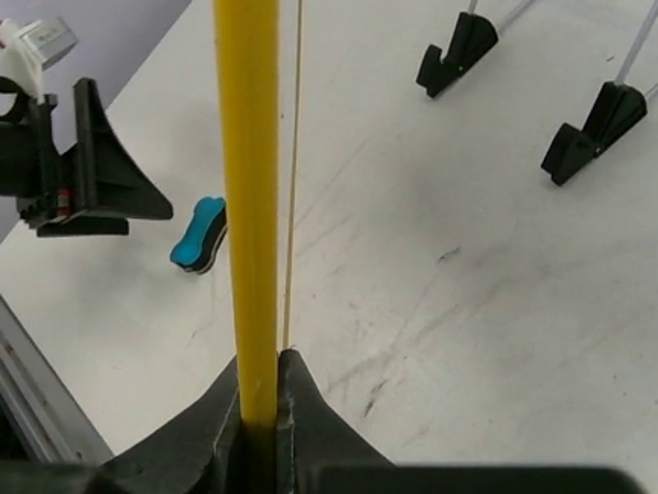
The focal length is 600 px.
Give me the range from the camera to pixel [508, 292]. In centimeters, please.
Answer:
I'd say 38.1 cm.
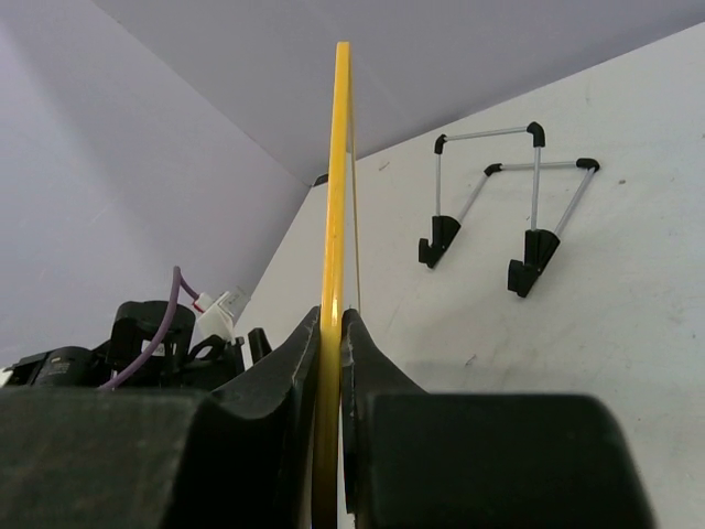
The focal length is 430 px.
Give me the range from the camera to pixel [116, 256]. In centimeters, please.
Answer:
I'd say 82.2 cm.
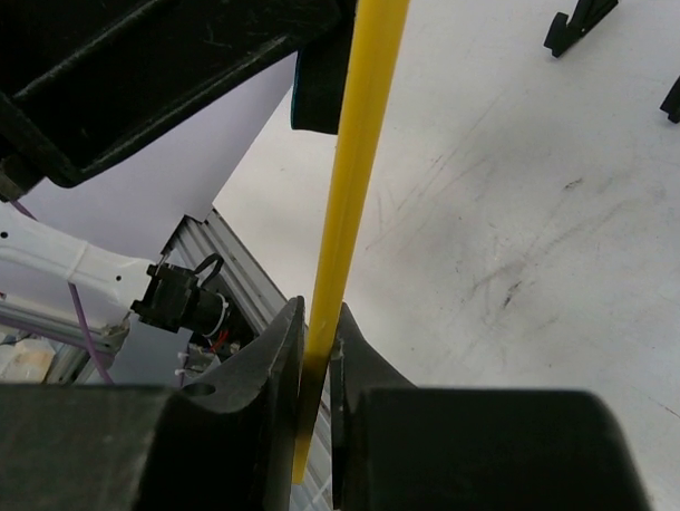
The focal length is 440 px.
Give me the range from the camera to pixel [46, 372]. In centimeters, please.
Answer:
I'd say 99.1 cm.
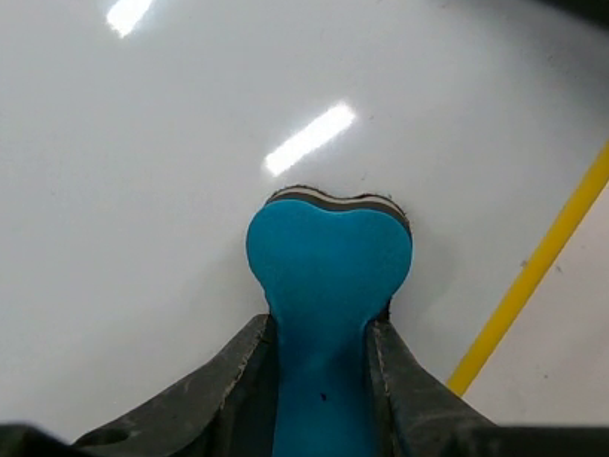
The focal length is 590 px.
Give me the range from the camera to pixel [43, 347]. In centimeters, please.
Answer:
I'd say 17.1 cm.
